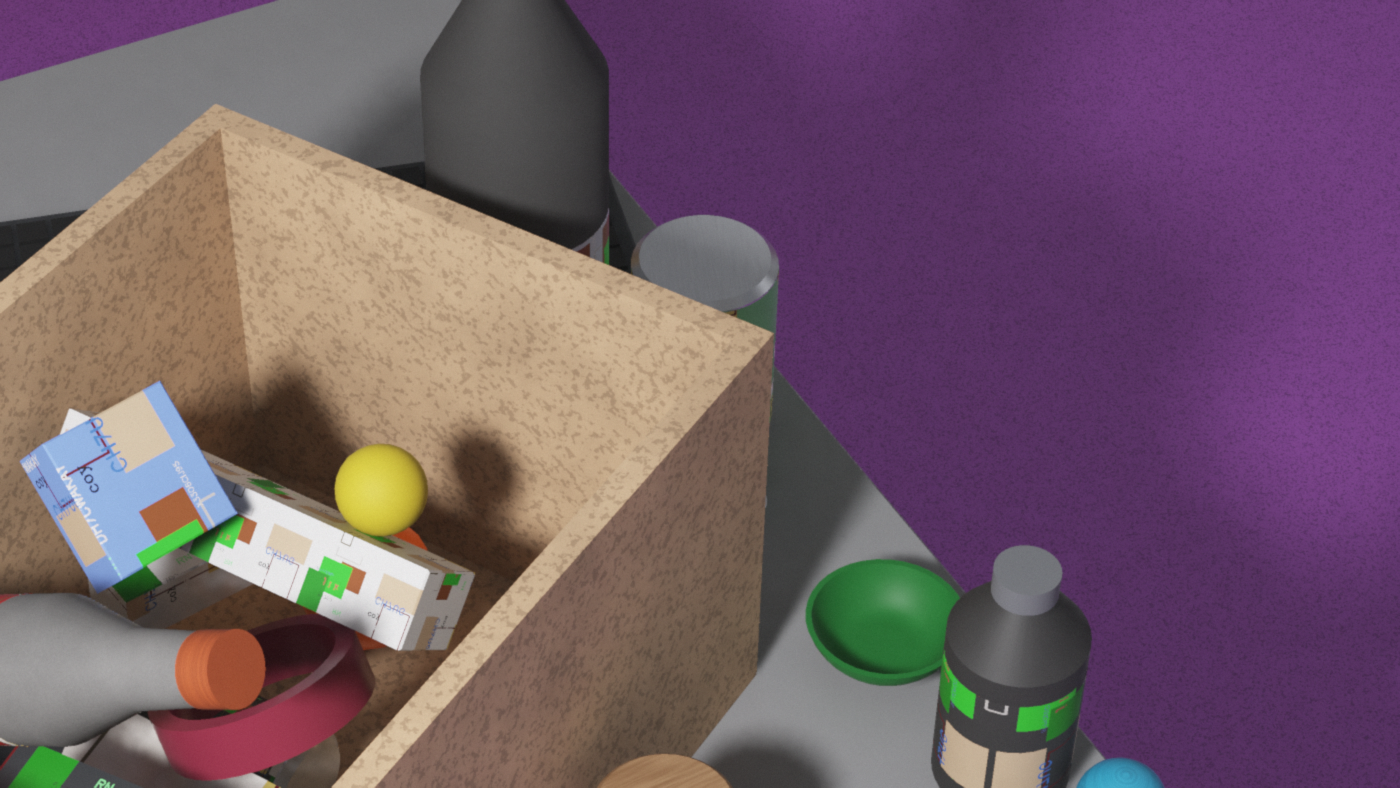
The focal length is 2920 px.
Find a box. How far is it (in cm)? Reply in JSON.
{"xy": [128, 486], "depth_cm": 120.8}
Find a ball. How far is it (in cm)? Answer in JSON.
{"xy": [381, 489], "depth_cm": 123.2}
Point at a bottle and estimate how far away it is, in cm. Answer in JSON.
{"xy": [109, 669], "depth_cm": 110.3}
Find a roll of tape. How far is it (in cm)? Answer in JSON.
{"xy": [281, 715], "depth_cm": 119.0}
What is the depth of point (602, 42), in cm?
282.6
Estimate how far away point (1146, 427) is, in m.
2.446
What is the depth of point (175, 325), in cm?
137.4
